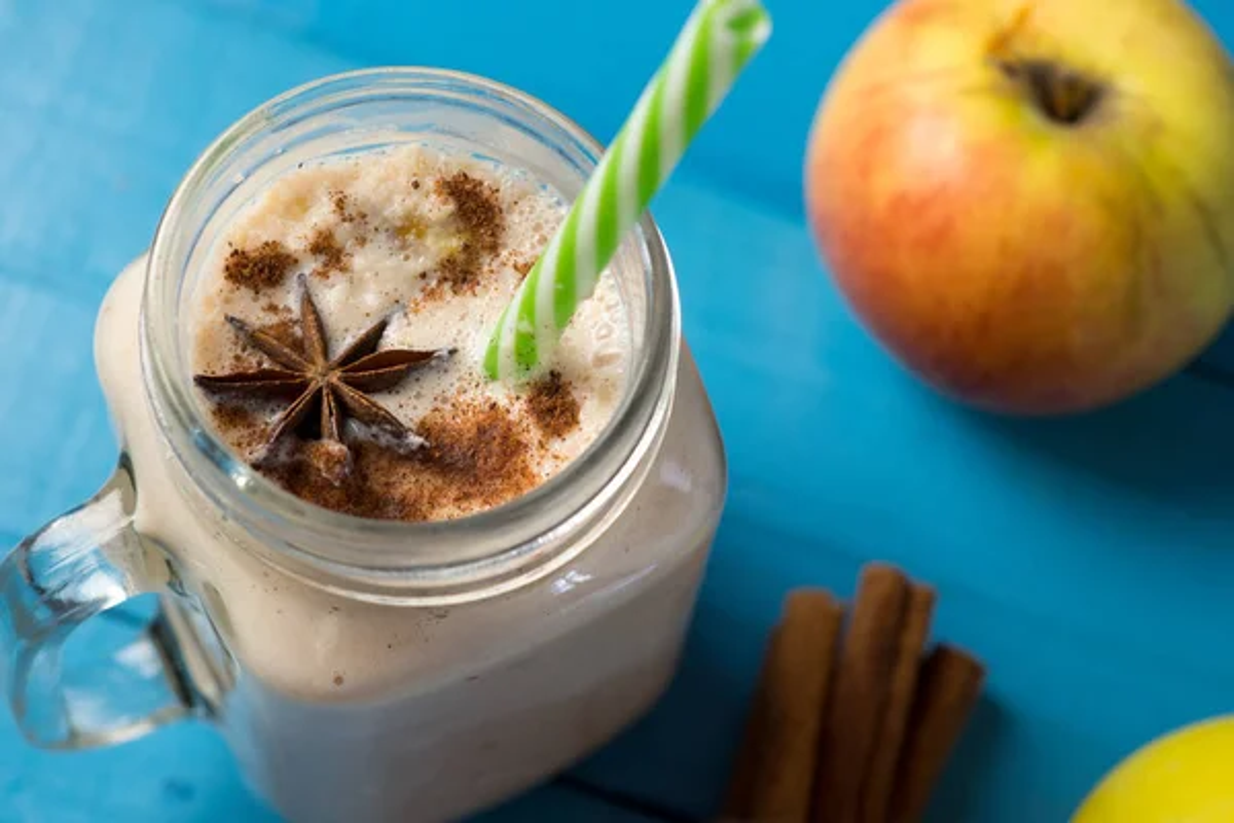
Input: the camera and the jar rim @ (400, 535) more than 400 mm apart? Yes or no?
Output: no
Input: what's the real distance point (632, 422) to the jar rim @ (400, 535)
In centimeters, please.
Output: 3.2
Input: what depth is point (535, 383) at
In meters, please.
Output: 0.308
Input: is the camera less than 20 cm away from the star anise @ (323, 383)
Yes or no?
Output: no
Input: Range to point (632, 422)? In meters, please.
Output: 0.286
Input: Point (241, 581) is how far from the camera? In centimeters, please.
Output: 30.1
